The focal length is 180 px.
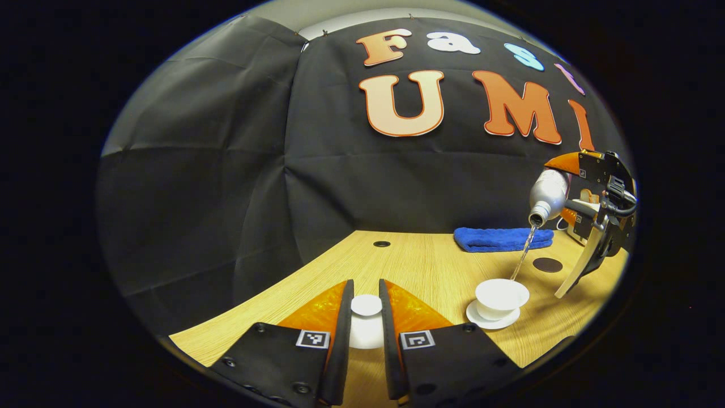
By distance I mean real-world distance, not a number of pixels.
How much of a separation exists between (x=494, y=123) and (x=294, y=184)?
0.81 m

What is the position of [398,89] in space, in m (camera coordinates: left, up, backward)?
(-0.133, 0.508, -0.547)

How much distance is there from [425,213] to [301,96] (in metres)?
0.77

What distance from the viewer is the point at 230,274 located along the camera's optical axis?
1.357 ft

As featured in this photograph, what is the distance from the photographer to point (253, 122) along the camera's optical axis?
48.9 cm

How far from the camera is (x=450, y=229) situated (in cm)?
61.3

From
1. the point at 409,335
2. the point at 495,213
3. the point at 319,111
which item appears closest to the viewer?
the point at 409,335

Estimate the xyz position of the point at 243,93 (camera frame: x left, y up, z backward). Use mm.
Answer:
(425, 452, -409)

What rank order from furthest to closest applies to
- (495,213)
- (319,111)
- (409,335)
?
(319,111) → (495,213) → (409,335)

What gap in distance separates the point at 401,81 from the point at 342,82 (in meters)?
0.25

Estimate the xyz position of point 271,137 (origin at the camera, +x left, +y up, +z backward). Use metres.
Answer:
(0.352, 0.300, -0.583)

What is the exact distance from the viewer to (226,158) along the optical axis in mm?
417

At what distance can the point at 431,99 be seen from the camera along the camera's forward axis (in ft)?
1.68

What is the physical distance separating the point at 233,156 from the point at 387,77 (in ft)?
2.15

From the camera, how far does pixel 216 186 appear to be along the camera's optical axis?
39.7 centimetres

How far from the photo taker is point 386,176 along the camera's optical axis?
638 mm

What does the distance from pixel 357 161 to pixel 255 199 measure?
0.40 m

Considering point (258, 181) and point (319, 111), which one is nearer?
point (258, 181)

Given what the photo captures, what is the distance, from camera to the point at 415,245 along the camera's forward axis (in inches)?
21.66

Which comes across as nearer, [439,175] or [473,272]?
[473,272]

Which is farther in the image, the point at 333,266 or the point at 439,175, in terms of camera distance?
the point at 439,175

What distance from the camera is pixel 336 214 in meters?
0.72

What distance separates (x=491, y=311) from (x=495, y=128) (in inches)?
24.70
